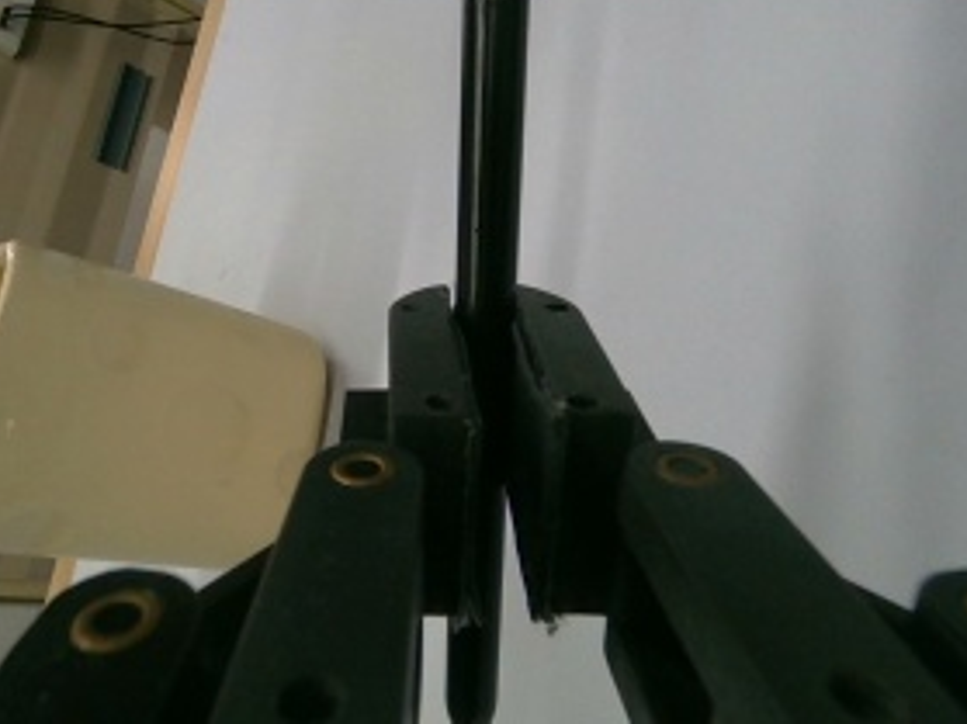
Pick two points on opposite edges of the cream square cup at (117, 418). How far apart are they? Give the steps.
Physical span ≈ 7.8 cm
Opposite edges: (73, 556), (160, 285)
Span in the image = √((160 - 73)² + (556 - 285)²) = 285 px
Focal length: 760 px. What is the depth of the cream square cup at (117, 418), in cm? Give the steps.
Depth = focal length × physical span / span in the image = 760 × 7.8 / 285 = 20.8 cm
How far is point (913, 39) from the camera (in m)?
0.145
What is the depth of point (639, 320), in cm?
17.5
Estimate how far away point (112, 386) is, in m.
0.204
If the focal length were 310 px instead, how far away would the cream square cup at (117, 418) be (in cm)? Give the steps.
Depth = focal length × physical span / span in the image = 310 × 7.8 / 285 = 8.5 cm
